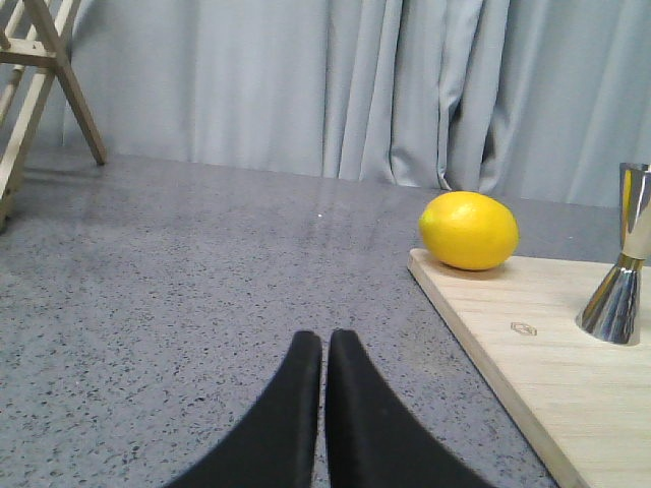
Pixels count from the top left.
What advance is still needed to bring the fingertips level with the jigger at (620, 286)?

0.20 metres

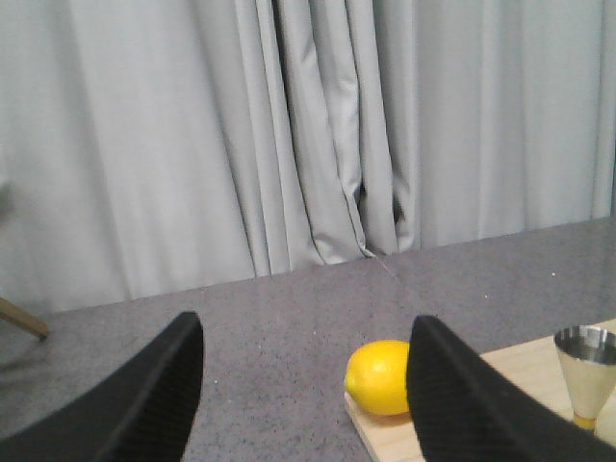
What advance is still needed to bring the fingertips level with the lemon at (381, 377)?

0.24 metres

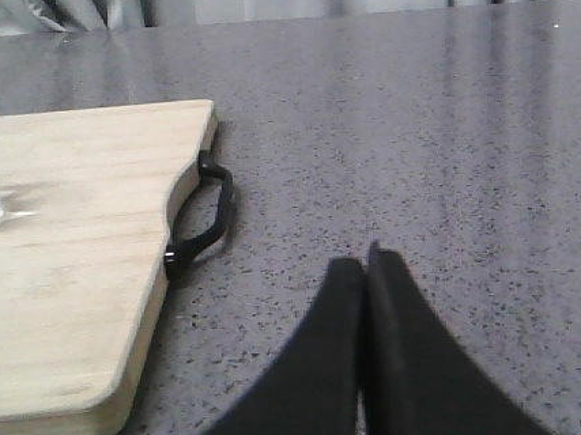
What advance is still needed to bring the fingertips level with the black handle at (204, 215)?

0.20 metres

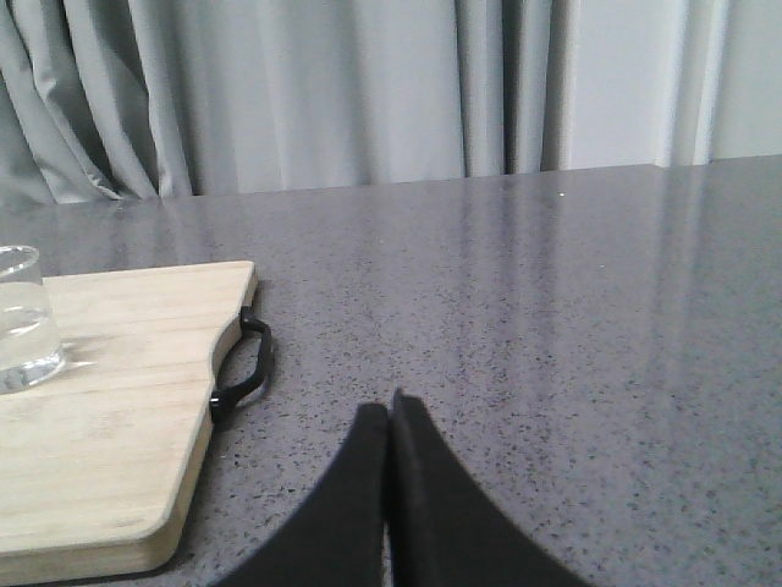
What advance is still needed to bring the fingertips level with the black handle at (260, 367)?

0.18 metres

